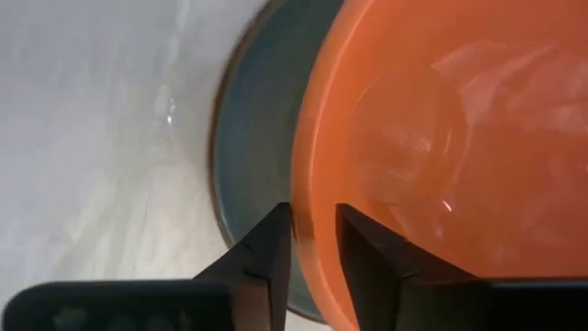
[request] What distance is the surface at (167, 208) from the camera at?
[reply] 19.8 centimeters
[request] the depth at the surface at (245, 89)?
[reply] 18.1 centimeters
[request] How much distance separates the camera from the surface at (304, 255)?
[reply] 10.6 centimeters
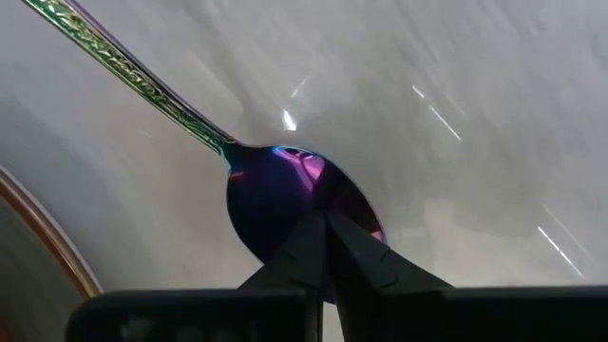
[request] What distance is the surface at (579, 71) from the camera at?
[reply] 8.8 centimeters
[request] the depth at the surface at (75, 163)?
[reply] 12.5 centimeters
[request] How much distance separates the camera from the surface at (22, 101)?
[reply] 12.1 centimeters
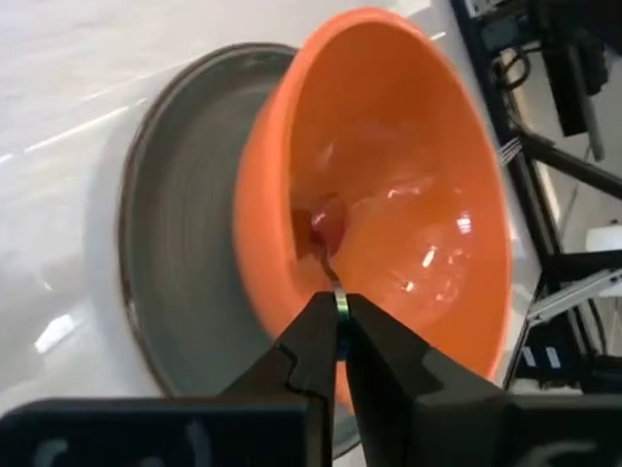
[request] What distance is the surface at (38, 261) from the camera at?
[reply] 18.2 centimeters
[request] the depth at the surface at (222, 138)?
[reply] 25.3 centimeters
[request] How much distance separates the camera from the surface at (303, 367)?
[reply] 6.6 centimeters
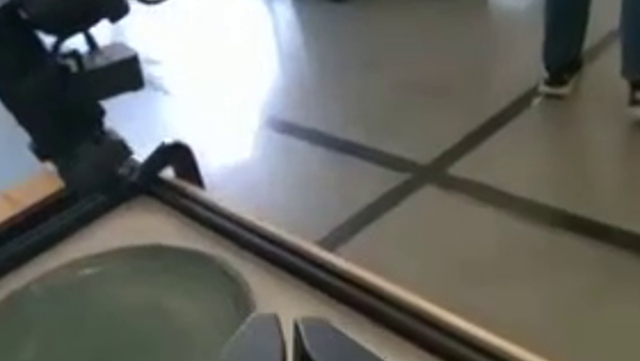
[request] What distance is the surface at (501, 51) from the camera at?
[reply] 315.0 centimeters
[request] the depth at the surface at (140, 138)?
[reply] 312.9 centimeters
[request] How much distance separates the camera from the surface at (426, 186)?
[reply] 243.8 centimeters
